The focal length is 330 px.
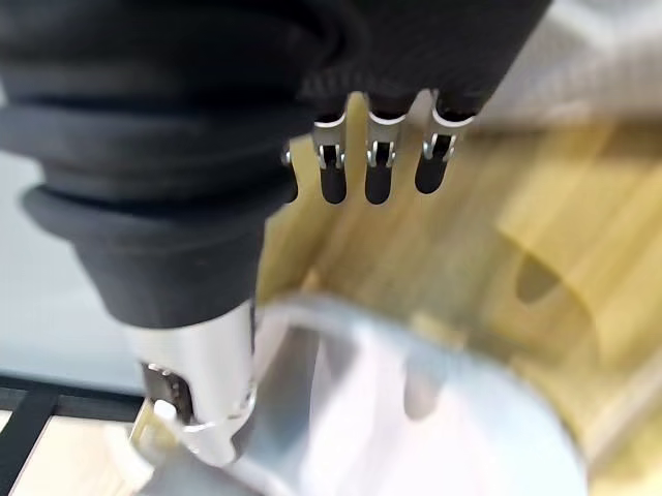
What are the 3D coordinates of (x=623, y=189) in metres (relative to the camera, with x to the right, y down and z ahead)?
(0.094, -0.023, 0.099)

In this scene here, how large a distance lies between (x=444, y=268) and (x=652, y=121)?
0.261 ft

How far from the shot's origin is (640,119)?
98 mm

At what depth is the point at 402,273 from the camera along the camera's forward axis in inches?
6.44

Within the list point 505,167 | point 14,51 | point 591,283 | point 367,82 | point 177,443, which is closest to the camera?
point 14,51

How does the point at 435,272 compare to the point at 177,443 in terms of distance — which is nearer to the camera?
the point at 435,272

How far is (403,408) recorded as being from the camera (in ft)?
0.435

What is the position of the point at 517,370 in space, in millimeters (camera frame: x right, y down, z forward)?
(72, 38, 117)

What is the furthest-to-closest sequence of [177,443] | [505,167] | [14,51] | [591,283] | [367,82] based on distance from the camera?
[177,443] > [505,167] > [591,283] > [367,82] > [14,51]

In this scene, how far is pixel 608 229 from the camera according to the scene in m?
0.101

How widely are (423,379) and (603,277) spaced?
7.0cm

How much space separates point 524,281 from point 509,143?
0.056 meters

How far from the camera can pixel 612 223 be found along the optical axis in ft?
0.329

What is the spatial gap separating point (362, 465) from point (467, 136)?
0.492ft

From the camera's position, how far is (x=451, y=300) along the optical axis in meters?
0.140

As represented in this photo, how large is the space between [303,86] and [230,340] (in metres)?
0.052

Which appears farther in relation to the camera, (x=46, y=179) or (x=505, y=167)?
(x=505, y=167)

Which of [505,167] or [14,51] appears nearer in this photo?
[14,51]

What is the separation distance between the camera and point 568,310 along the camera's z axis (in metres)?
0.107

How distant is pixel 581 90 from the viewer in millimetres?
110

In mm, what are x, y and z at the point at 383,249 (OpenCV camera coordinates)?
(37, -8, 177)

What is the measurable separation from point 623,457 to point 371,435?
8.8cm

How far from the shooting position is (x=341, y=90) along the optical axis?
2.68 inches
